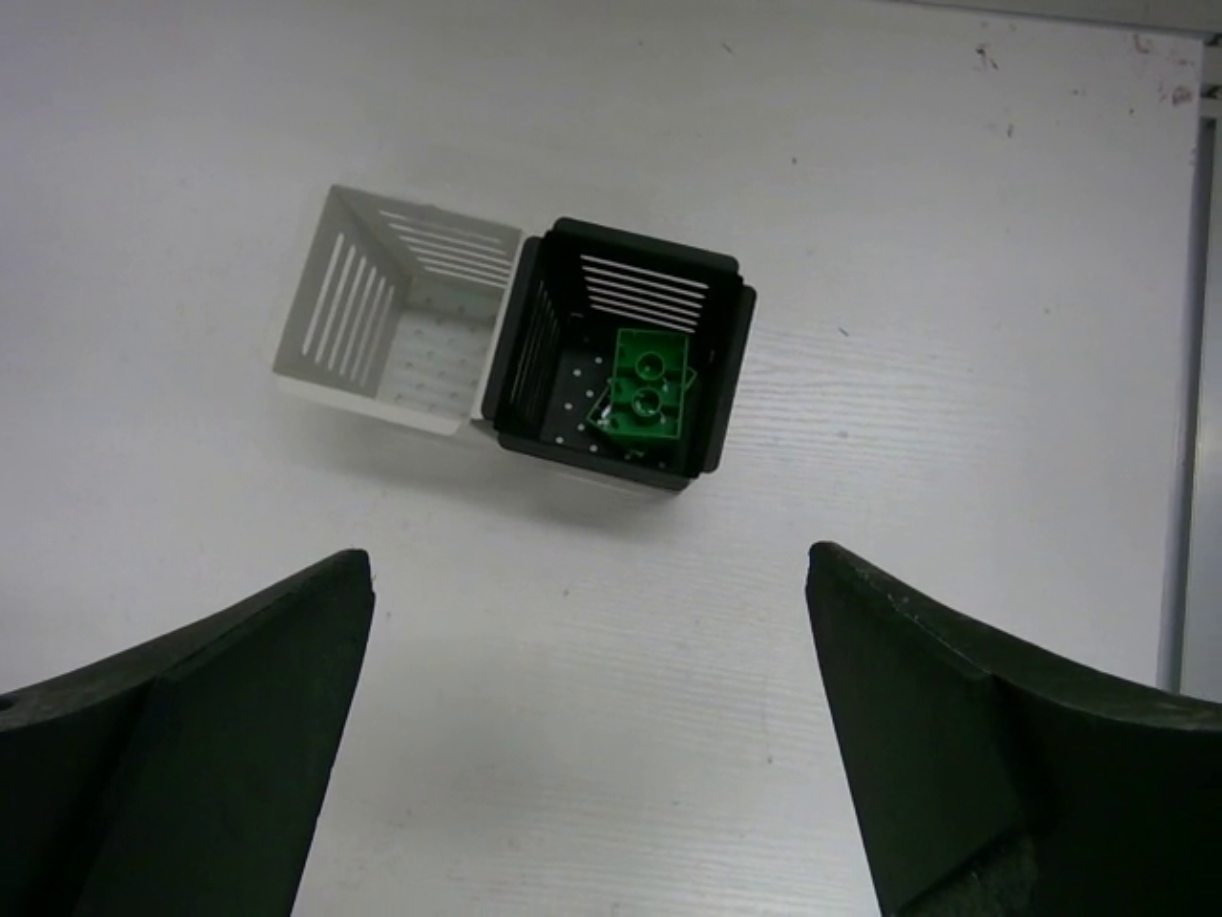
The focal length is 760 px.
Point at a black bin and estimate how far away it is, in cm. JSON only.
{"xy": [592, 281], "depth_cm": 31.5}
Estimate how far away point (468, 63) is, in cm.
39.0
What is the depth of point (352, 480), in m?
0.37
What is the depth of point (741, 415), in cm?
36.9
